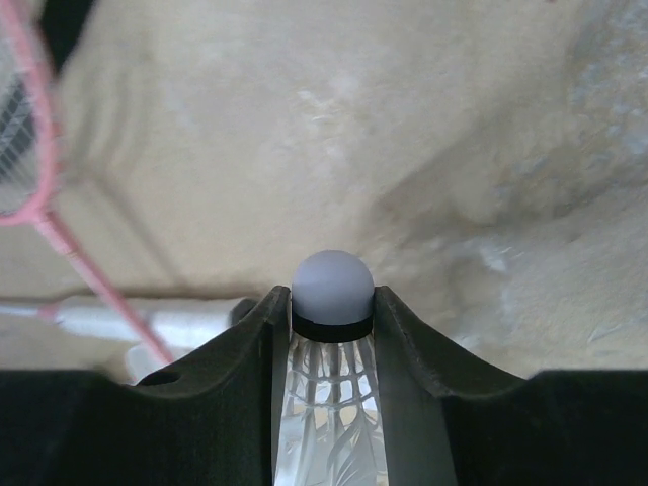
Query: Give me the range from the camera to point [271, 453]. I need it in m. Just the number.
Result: 0.100
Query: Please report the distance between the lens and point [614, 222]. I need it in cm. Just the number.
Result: 12.8
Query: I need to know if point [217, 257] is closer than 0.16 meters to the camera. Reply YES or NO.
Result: NO
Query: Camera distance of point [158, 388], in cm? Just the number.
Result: 6.7
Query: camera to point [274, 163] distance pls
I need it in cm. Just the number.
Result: 17.3
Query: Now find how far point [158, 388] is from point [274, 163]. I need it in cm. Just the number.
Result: 11.9
